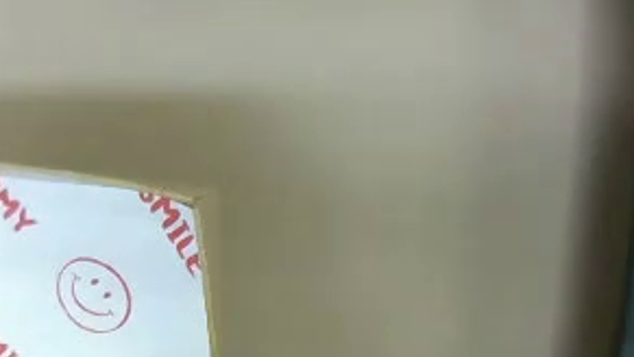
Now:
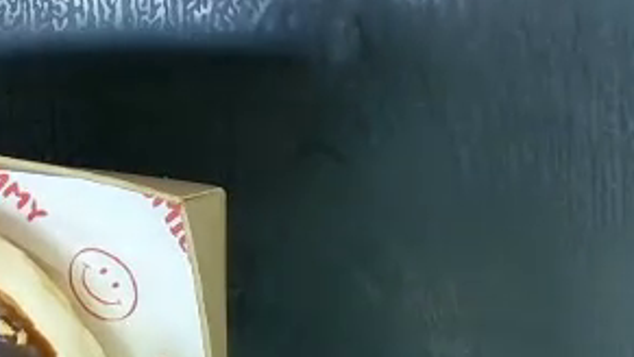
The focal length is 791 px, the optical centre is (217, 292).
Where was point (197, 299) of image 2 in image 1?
moved
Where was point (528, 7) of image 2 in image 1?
out of view
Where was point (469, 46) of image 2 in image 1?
out of view
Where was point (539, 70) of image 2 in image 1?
out of view
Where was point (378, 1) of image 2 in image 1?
out of view
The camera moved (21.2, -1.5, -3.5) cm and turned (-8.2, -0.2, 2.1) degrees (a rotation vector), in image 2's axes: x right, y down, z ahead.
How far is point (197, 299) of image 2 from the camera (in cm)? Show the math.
In image 1: it moved, so can't triangulate
Depth by eye ≈ 14.1 cm
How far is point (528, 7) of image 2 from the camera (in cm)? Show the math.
In image 1: out of view, so can't triangulate
Depth by eye ≈ 19.7 cm
